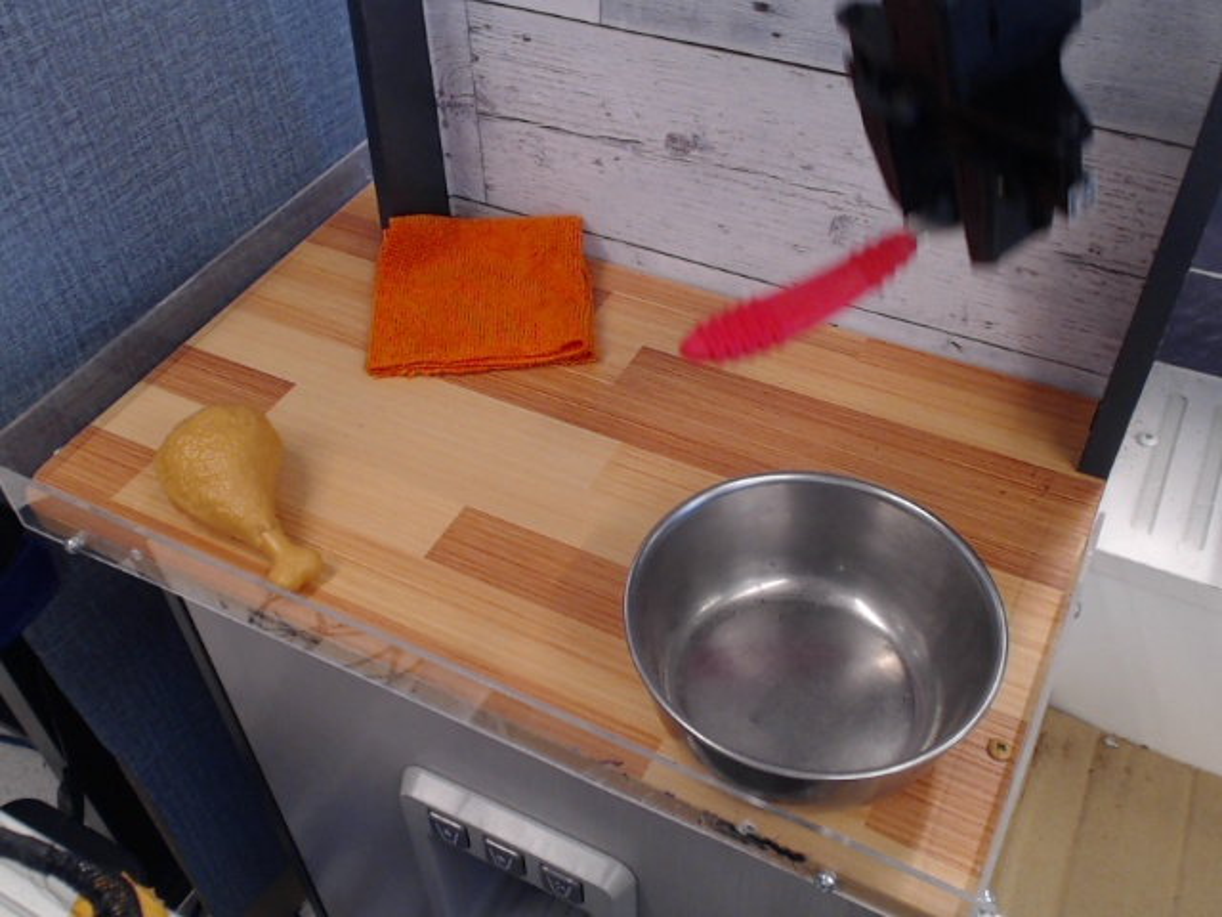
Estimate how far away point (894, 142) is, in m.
0.372
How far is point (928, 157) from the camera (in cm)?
38.4
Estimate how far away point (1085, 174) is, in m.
0.320
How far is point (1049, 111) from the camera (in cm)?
31.3
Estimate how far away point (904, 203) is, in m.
0.393
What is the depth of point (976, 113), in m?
0.323
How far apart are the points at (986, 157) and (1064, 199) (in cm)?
2.5
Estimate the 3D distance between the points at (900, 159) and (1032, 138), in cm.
6.9
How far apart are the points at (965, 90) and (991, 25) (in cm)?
1.8
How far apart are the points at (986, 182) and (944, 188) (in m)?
0.066
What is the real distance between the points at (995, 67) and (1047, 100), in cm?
2.0
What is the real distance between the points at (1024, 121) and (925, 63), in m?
0.034
